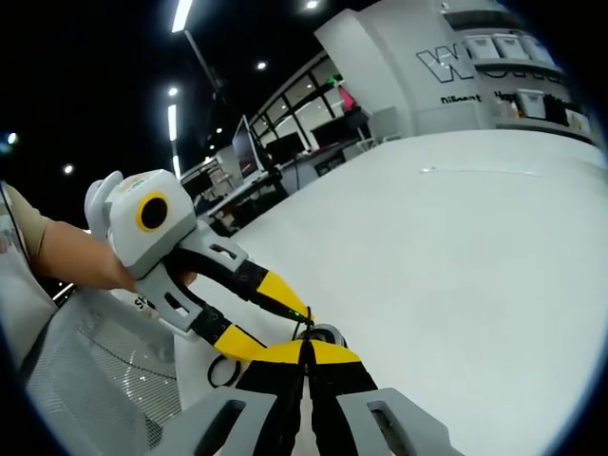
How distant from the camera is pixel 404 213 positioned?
0.892 ft

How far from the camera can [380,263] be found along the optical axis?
207 mm

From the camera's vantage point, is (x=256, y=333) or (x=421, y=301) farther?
(x=256, y=333)

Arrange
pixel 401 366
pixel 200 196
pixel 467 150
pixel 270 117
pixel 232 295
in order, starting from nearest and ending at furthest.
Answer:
pixel 401 366
pixel 232 295
pixel 467 150
pixel 200 196
pixel 270 117

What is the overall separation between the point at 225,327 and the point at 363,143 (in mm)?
2327

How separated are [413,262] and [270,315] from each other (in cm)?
16.6

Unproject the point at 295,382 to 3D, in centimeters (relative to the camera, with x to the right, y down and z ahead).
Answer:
(-0.4, 5.6, 6.6)

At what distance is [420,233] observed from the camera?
0.707 ft

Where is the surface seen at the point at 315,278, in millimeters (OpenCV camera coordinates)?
(11, 45, 237)

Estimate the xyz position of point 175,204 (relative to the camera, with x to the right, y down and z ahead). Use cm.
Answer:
(-9.7, -2.7, 12.4)

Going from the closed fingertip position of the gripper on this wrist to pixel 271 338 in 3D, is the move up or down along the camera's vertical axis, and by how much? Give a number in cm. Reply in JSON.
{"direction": "down", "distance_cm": 3.6}

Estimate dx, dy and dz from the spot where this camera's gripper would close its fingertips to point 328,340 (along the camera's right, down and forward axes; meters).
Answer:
(0.012, 0.011, 0.007)

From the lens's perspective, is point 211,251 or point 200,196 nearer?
point 211,251

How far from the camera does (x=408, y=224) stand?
0.242 metres

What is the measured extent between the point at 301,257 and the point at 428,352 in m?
0.219

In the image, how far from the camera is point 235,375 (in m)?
0.151

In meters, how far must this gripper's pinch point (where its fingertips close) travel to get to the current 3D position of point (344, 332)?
0.043

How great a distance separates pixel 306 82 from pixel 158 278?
3887 millimetres

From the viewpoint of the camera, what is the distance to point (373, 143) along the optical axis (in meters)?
2.027

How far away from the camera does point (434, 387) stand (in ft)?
0.263

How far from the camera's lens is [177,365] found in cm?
19.1

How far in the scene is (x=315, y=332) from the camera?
143mm

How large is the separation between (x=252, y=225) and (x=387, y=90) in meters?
2.142

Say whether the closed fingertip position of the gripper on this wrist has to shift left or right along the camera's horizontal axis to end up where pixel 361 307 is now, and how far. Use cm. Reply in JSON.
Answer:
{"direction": "right", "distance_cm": 4.6}

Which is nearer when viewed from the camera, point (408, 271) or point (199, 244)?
point (199, 244)

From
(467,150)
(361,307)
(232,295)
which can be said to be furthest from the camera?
(467,150)

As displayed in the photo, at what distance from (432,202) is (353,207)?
0.498 ft
